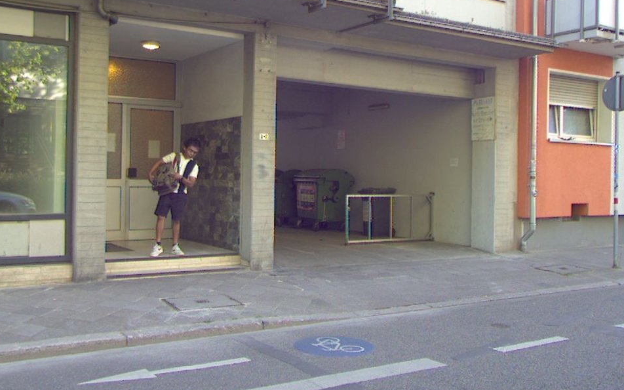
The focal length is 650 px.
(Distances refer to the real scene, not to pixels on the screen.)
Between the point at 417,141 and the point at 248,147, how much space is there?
19.0 ft

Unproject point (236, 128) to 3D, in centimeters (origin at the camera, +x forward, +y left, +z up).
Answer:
(953, 114, 96)

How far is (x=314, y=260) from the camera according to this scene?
10.1 meters

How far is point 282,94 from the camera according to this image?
15812 millimetres

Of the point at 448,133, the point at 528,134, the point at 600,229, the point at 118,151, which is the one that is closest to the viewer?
the point at 118,151

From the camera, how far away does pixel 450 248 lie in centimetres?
1203

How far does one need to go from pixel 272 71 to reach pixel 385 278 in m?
3.57

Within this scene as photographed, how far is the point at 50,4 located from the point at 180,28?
6.47ft

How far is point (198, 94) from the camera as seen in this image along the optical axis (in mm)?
10677

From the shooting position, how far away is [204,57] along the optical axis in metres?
10.5

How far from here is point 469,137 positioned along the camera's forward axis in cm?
1286

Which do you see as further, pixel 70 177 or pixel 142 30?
pixel 142 30

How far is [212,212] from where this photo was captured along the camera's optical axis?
1015 cm

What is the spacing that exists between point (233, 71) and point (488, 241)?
19.5 ft

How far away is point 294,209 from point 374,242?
4.11m

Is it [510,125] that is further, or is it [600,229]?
[600,229]

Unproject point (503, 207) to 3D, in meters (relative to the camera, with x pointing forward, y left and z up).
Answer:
(12.67, -3.58, -0.22)

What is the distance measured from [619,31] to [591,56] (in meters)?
1.39

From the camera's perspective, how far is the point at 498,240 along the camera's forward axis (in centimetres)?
1267

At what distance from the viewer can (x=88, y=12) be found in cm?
786

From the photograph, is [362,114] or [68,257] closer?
[68,257]

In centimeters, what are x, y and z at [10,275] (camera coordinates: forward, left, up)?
(754, 364, -94)

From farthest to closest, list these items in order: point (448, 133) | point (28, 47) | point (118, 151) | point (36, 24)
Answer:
1. point (448, 133)
2. point (118, 151)
3. point (28, 47)
4. point (36, 24)
